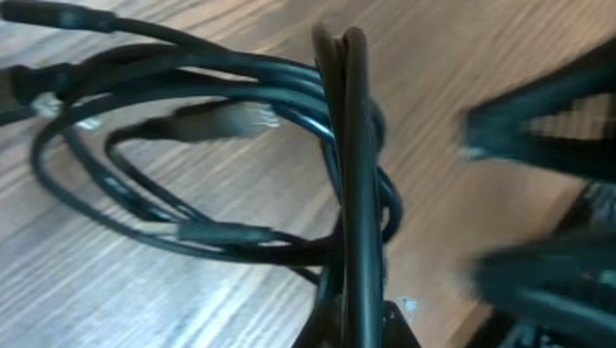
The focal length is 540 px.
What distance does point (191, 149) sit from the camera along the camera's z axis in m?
0.294

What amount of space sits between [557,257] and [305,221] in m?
0.220

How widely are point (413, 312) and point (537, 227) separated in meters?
0.160

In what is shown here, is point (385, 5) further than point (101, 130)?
Yes

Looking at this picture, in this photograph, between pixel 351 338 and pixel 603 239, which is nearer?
pixel 351 338

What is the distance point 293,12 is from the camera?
313mm

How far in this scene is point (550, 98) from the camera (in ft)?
0.573

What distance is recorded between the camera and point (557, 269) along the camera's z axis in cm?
13.1

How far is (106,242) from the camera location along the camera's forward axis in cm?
27.8

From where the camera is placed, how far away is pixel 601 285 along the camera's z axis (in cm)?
13.7

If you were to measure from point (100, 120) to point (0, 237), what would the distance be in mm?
66

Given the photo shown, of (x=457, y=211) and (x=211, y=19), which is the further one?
(x=457, y=211)

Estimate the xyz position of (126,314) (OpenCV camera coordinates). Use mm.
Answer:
(-91, 70, 289)

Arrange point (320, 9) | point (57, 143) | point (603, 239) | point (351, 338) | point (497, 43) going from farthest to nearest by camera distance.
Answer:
point (497, 43) > point (320, 9) > point (57, 143) > point (603, 239) > point (351, 338)

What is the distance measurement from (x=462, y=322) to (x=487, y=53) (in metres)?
0.218

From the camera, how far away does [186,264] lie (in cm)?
30.2

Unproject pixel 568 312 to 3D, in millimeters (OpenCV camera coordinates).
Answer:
(69, 36, 137)

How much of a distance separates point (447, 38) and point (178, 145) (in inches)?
8.38

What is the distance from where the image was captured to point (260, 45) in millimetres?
306

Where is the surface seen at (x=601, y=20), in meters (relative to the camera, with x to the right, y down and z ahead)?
(0.292, -0.152, 0.497)

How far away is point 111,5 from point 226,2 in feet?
0.192

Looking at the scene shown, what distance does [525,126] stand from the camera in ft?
0.599

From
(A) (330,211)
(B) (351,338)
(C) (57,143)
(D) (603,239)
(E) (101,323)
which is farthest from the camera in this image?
(A) (330,211)
